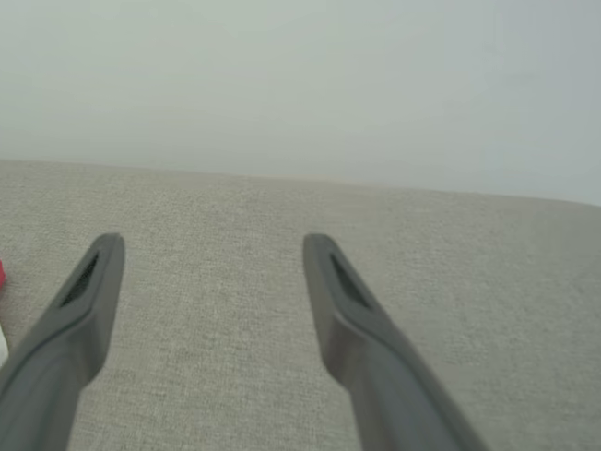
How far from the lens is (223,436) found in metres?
0.221

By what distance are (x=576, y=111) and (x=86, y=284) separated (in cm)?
63.1

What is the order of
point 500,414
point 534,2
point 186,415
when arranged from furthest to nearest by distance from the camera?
1. point 534,2
2. point 500,414
3. point 186,415

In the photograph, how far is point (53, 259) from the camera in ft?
0.991

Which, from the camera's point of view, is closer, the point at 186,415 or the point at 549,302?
the point at 186,415

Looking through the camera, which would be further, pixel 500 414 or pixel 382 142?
pixel 382 142

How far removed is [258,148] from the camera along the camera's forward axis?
1.966 ft

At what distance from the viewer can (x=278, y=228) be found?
37.1 centimetres

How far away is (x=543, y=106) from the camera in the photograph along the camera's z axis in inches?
22.86

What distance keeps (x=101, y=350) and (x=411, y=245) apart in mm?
315

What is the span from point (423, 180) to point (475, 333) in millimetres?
356

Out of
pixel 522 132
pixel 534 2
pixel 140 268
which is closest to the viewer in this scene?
pixel 140 268

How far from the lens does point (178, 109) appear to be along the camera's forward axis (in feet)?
1.858

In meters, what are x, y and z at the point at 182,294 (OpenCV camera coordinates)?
(-0.078, 0.046, 0.290)

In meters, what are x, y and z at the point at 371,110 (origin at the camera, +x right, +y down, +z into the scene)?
(0.083, -0.141, 0.576)

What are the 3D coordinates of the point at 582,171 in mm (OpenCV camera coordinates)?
(343, -68, 629)

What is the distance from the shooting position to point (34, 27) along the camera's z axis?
50.1cm

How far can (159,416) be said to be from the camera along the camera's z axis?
222 mm

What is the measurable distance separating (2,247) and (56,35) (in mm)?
334

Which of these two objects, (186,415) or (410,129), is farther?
(410,129)

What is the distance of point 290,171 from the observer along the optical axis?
61.9 cm

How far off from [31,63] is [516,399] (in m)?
0.609

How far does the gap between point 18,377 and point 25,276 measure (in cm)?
26.5
